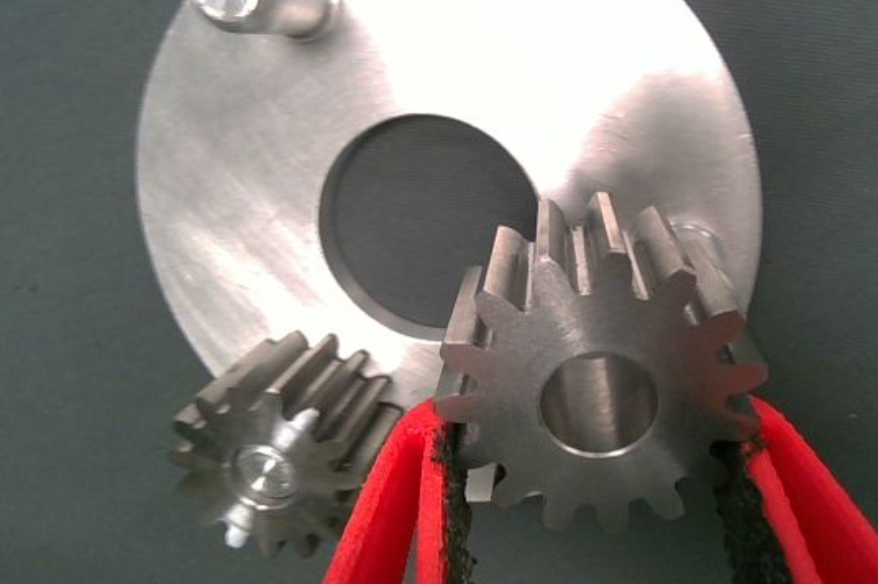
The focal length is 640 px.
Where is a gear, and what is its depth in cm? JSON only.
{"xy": [614, 302], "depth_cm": 7.6}
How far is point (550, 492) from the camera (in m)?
0.085
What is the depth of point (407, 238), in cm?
14.3
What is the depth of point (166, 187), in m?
0.141
